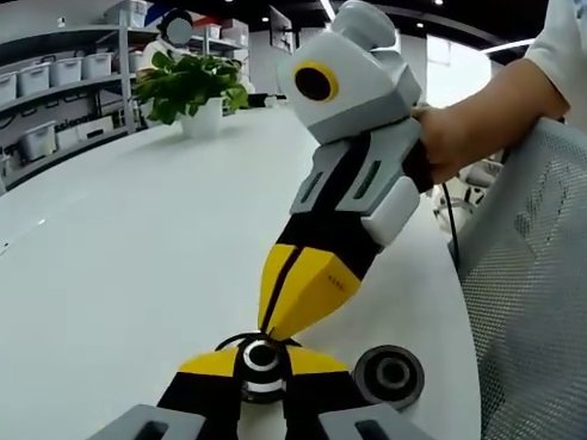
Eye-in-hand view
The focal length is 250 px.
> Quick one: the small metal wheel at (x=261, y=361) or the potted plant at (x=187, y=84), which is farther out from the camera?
The potted plant.
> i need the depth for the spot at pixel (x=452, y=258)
Roughly 0.231 m.
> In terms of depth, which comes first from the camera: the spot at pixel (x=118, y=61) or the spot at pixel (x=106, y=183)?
The spot at pixel (x=106, y=183).
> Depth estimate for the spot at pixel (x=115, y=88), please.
Roughly 1.990 m.
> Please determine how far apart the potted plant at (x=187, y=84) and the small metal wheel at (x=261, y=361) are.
Roughly 0.750 m.
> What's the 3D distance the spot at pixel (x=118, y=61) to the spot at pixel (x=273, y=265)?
Roughly 2.705 m.
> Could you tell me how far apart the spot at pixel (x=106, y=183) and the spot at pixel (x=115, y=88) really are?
Roughly 2.611 m.
